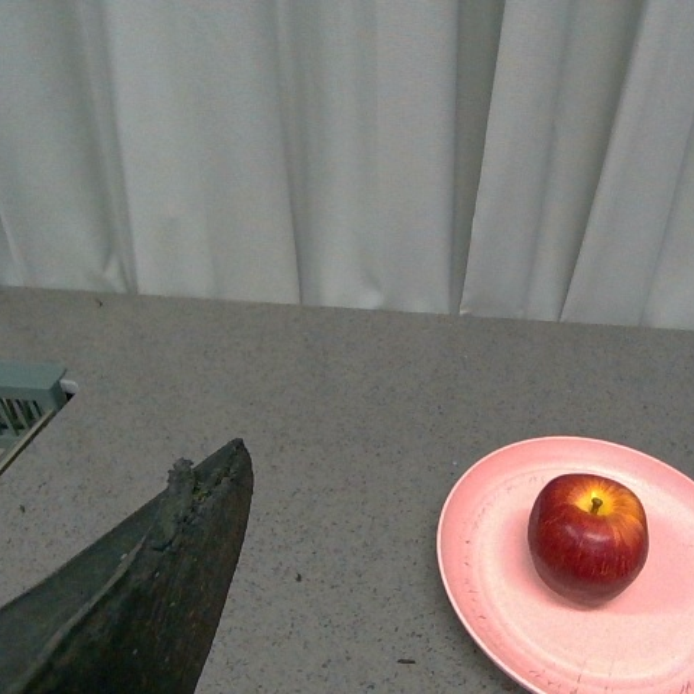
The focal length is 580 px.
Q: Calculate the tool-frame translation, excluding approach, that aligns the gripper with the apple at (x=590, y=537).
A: 3.4 in to the right; 8.2 in down
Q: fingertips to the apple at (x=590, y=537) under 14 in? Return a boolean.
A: True
